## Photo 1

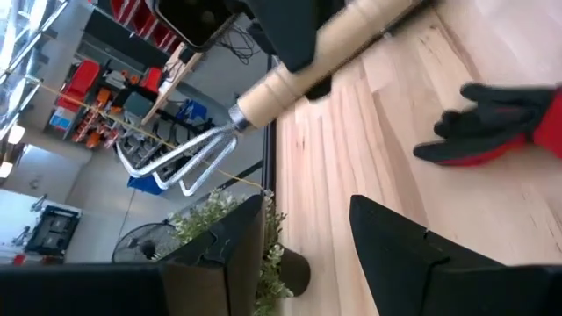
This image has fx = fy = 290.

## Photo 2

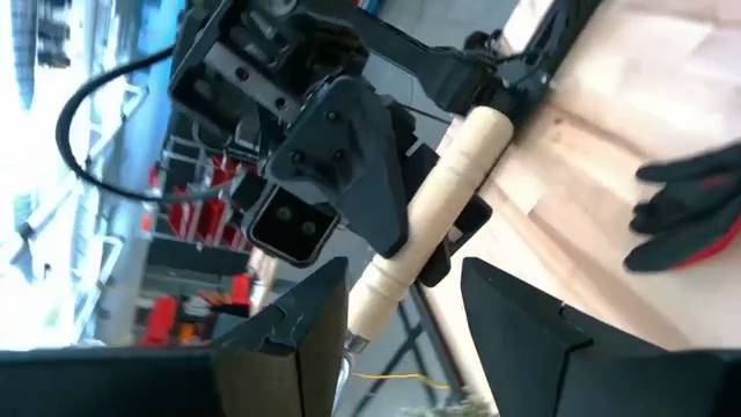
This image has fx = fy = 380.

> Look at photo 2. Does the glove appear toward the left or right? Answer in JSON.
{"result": "right"}
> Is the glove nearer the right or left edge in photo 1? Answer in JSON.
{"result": "right"}
